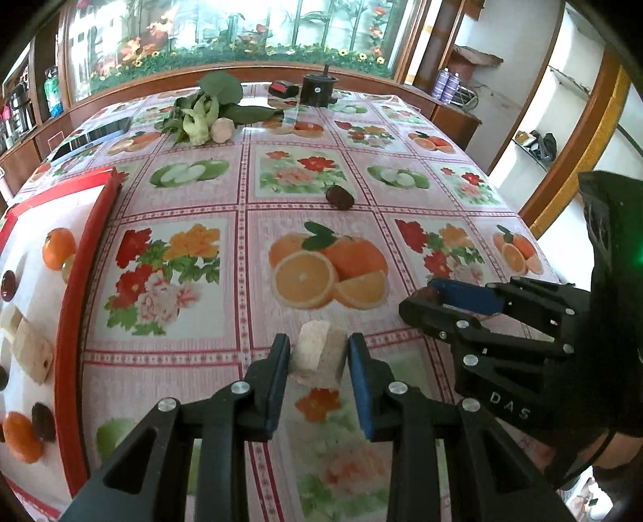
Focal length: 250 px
Which of the pale chunk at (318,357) or the orange at (304,278) would a ball rolled straight from the camera at constant speed hit first, if aimed at each in turn?
=> The pale chunk.
If you slide a card upward over the picture from the bottom, which of the orange at (304,278) or the pale chunk disappears later?
=> The orange.
If a horizontal line sweeps down the photo from its top edge, which would it touch first, the pale chunk or the orange at (304,278)?
=> The orange.
